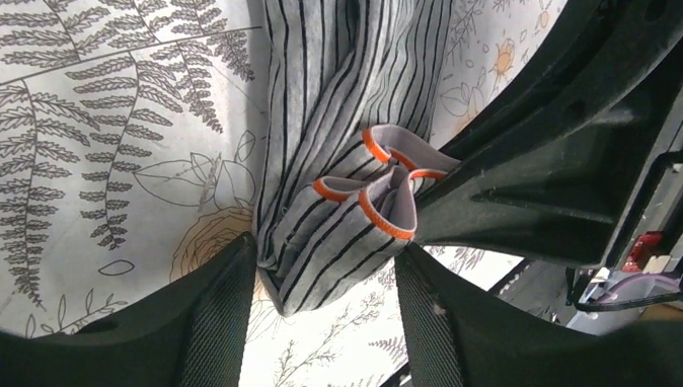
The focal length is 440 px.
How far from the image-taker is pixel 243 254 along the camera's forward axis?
0.122 meters

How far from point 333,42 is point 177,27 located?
1.97 inches

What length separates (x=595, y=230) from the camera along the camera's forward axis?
16.0 centimetres

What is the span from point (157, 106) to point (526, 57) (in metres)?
0.215

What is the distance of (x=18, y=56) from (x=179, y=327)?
2.88 inches

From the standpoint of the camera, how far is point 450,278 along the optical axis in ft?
0.344

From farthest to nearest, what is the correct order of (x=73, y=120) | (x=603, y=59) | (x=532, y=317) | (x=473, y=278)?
(x=473, y=278), (x=603, y=59), (x=73, y=120), (x=532, y=317)

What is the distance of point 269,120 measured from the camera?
14.4 cm

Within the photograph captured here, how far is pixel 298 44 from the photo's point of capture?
137 millimetres

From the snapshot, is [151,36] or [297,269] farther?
[297,269]

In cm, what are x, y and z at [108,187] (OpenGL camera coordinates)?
(-6.3, 0.2, -11.5)

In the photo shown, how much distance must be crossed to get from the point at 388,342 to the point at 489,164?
0.391ft

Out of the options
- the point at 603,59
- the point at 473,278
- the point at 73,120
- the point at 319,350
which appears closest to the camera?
the point at 73,120

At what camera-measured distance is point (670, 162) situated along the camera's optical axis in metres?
0.132

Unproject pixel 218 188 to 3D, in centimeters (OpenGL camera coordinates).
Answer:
(-3.9, 0.1, -13.8)

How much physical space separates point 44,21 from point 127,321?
0.072m

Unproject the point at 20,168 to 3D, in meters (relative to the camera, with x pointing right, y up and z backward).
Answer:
(-0.076, 0.006, -0.101)

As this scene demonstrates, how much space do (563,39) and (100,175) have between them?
154mm

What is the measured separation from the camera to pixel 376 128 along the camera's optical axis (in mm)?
162

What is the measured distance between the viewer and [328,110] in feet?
0.484

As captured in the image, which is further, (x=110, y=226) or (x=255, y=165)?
(x=255, y=165)

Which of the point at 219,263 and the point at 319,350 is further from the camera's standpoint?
the point at 319,350

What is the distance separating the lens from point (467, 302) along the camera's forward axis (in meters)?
0.089
